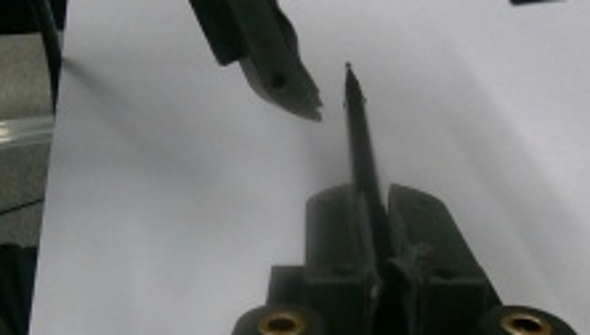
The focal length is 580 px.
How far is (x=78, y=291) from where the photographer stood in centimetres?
27.5

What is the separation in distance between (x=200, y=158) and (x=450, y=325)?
0.277 m

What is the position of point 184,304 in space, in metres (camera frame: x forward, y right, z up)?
(0.265, -0.051, -0.064)

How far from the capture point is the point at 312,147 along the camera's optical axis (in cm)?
34.2

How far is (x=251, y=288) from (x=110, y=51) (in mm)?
241

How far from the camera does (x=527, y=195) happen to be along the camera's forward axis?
30.5cm

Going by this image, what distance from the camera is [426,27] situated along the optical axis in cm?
43.5

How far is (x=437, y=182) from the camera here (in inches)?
12.44

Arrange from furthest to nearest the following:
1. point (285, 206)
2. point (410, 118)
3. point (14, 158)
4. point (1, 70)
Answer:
point (1, 70)
point (14, 158)
point (410, 118)
point (285, 206)

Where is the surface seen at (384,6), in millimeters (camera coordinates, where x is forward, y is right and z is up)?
(462, 71, 126)

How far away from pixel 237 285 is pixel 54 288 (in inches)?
3.48

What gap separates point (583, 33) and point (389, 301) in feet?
1.338

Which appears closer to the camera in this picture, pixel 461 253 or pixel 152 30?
pixel 461 253

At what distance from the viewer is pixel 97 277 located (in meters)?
0.279

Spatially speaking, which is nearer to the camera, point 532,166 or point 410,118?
point 532,166

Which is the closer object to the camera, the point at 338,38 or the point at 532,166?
the point at 532,166

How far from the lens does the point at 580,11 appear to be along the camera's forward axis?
1.459 ft

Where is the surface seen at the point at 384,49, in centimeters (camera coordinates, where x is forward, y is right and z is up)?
(41.7, 6.4, 8.4)

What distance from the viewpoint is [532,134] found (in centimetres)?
34.2

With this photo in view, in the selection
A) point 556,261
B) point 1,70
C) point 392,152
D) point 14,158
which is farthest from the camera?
point 1,70

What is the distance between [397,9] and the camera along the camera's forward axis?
0.456 meters

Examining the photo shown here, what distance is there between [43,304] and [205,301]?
7.7cm

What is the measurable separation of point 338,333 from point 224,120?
297 millimetres
